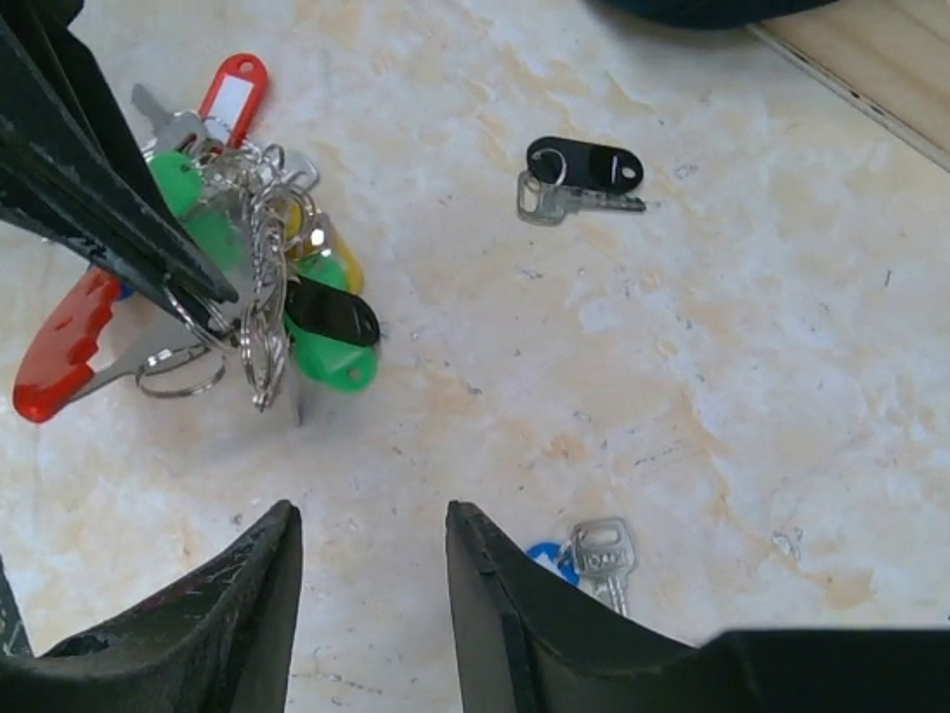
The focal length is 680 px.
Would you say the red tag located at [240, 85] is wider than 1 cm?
yes
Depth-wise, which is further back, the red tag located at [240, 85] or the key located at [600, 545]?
red tag
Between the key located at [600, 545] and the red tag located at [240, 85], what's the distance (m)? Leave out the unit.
0.24
